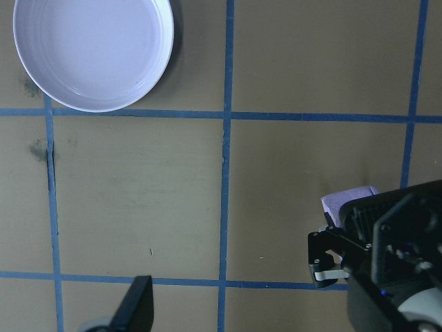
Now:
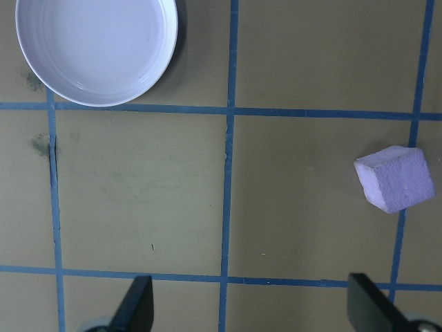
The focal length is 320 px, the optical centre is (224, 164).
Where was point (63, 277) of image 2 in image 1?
[62, 282]
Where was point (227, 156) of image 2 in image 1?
[224, 160]
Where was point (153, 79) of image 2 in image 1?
[150, 85]
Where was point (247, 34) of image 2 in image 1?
[243, 39]
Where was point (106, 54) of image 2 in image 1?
[103, 60]
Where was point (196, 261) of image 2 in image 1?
[194, 265]
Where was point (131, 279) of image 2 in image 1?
[130, 282]
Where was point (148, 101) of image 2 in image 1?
[145, 106]
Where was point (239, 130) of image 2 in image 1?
[236, 134]
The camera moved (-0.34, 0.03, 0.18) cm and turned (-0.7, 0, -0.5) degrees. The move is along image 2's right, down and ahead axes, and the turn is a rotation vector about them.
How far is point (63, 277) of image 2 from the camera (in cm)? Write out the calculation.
Match in image 1: (62, 282)
Lens distortion: small
Without the rotation = (62, 282) rotated by (0.7, 0, 0.5) degrees = (62, 276)
Disparity in x = 62 - 63 = -1 px, too small to triangulate
Estimated depth ~ 46.4 cm
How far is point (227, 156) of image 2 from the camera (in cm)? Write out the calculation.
Match in image 1: (224, 160)
Lens distortion: small
Without the rotation = (224, 160) rotated by (0.7, 0, 0.5) degrees = (224, 156)
Disparity in x = 224 - 227 = -3 px, too small to triangulate
Estimated depth ~ 42.8 cm
